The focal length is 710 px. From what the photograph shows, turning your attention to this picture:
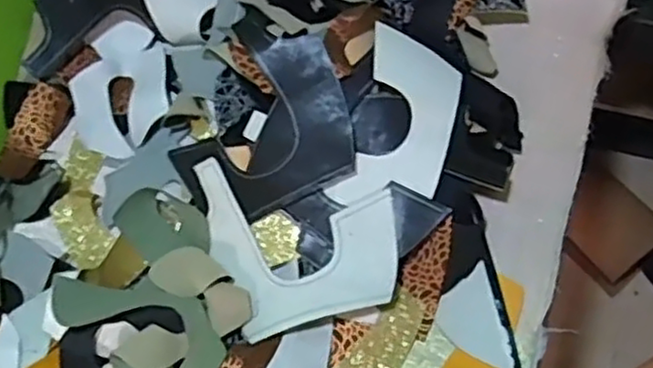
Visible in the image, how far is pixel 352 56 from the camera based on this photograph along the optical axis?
66.6 cm

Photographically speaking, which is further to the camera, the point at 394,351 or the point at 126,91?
the point at 126,91

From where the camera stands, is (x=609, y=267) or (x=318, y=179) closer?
(x=318, y=179)

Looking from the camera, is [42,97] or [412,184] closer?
[412,184]

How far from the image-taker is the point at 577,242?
4.671 ft

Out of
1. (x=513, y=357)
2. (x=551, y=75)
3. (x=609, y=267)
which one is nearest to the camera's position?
(x=513, y=357)

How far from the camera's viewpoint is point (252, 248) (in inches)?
26.36

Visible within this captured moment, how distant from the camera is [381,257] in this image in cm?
64.4

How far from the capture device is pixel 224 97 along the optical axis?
71.4 cm

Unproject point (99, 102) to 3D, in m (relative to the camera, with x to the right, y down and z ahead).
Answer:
(-0.248, -0.089, 0.787)

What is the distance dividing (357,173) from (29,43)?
1.305 ft

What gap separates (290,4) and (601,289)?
1.027 meters

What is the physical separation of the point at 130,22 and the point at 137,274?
0.284 metres

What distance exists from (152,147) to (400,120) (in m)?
0.284

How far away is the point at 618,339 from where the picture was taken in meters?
1.463

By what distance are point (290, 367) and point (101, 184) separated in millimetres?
296

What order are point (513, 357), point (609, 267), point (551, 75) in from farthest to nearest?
point (609, 267) → point (551, 75) → point (513, 357)

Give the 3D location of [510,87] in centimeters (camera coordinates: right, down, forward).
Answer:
(20.4, -10.7, 77.1)

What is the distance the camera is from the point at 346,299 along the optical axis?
0.635m

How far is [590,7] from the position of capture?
800 millimetres

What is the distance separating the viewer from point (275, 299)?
0.650m

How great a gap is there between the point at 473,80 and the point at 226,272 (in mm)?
313

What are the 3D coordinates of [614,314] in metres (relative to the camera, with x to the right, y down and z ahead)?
(0.605, 0.275, 1.456)
